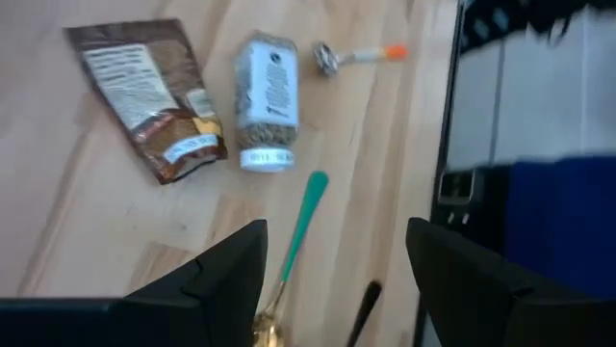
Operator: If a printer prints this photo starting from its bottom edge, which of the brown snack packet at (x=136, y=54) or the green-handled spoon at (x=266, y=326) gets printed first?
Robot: The green-handled spoon.
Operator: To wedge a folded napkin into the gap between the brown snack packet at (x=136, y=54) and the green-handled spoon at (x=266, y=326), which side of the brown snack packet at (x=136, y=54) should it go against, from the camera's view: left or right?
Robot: Right.
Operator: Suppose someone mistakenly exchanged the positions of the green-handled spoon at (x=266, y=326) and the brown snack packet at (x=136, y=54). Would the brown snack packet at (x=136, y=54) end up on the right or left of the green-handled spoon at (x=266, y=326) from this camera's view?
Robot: Right.
